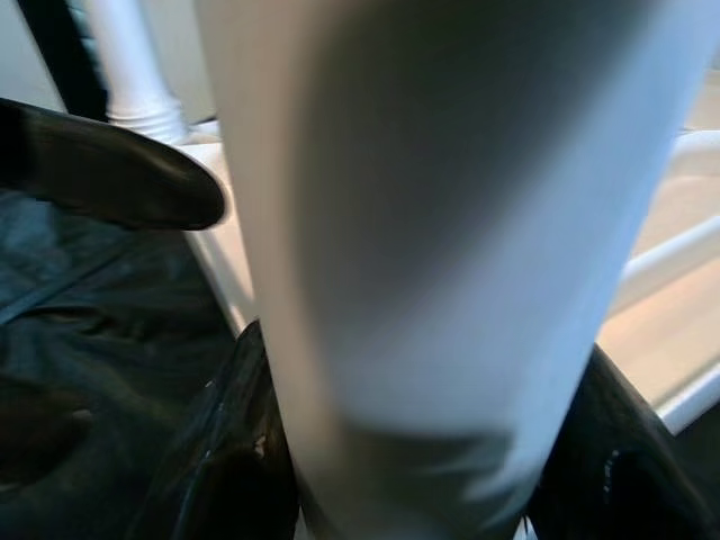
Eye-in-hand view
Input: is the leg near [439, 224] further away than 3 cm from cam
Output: Yes.
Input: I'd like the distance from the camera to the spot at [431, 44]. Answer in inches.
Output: 1.7 in.
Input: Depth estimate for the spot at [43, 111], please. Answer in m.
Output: 0.101 m.
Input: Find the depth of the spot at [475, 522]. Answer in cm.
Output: 6.1 cm.
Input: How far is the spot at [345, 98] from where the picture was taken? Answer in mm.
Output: 46 mm.
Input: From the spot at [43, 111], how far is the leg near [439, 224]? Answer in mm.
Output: 98 mm.
